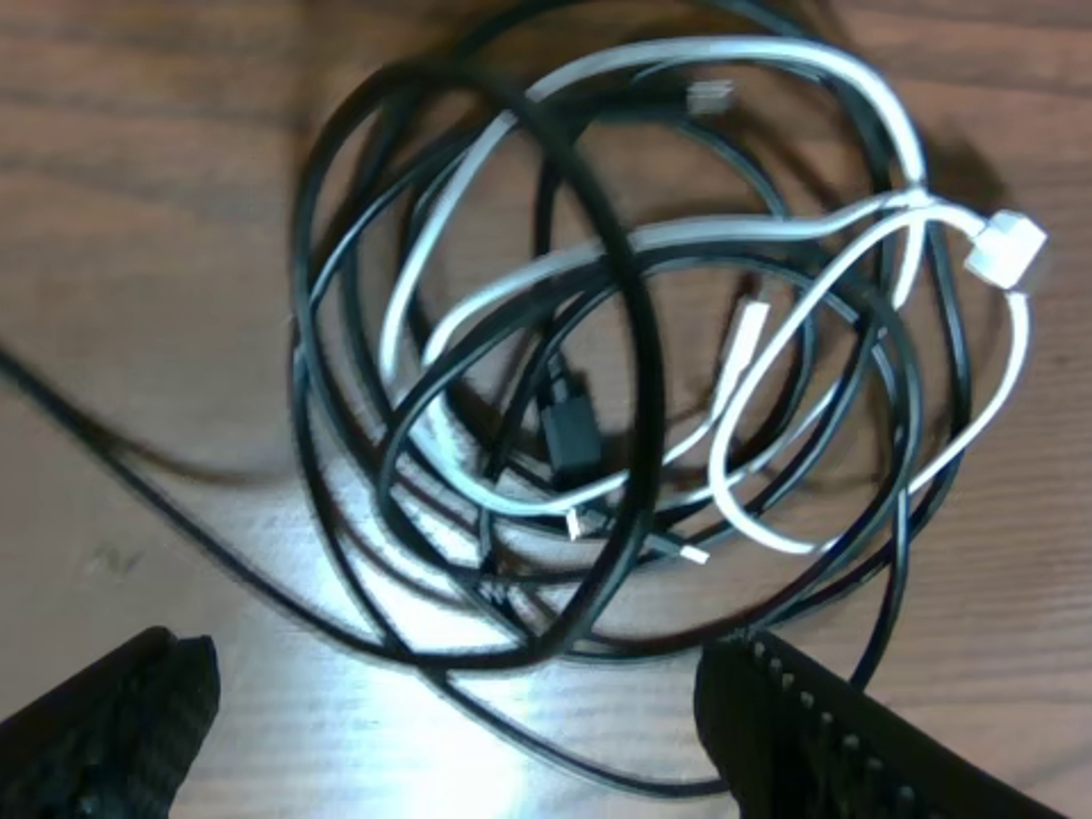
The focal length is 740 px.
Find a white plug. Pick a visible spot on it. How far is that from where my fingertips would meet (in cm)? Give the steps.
Where the fingertips would meet: pixel (453, 672), depth ≈ 9.5 cm
White plug: pixel (1008, 242), depth ≈ 16.5 cm
Ahead = object depth - fingertip depth = 16.5 - 9.5 = 7.0 cm
Right of the fingertips ≈ 12.5 cm
Down from the fingertips ≈ -7.2 cm
Total distance = √(ahead² + right² + down²) = √(7.0² + 12.5² + (-7.2)²) = 16.0 cm
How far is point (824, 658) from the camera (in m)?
0.231
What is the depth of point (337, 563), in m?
0.203
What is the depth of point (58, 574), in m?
0.200
